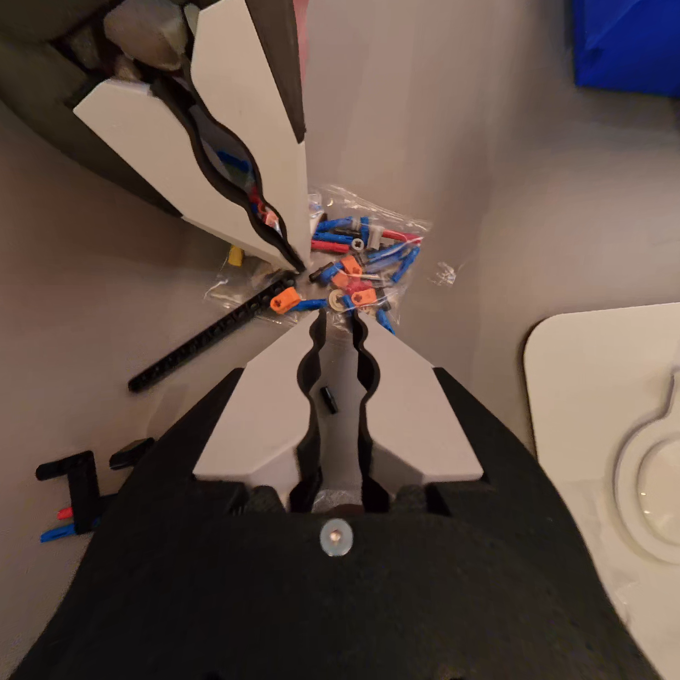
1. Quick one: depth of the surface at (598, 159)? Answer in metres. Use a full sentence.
The surface at (598, 159) has a depth from the camera of 0.194 metres.
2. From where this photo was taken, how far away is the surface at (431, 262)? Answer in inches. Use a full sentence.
The surface at (431, 262) sits 7.0 inches from the camera.
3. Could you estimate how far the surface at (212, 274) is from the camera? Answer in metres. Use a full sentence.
The surface at (212, 274) is at a depth of 0.164 metres.
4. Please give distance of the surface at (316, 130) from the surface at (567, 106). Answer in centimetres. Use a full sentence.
In the real scene, the surface at (316, 130) and the surface at (567, 106) are separated by 17.3 centimetres, point to point.
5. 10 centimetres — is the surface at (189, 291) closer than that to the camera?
no
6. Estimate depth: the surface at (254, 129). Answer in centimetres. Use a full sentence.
The distance from the camera to the surface at (254, 129) is 10.4 centimetres.
